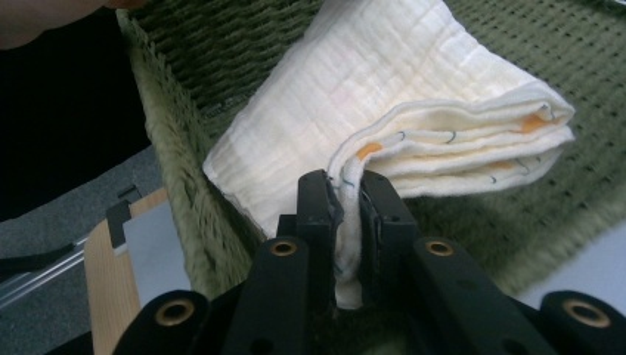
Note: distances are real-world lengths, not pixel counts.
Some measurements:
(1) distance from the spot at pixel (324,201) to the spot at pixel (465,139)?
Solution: It's about 6.7 centimeters.
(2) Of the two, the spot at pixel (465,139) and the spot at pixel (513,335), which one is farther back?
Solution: I'd go with the spot at pixel (465,139).
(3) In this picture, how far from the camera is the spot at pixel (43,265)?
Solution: I'd estimate 105.7 centimeters.
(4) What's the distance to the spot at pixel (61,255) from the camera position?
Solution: It's roughly 107.5 centimeters from the lens.
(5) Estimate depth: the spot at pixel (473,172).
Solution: It's 12.3 centimeters away.
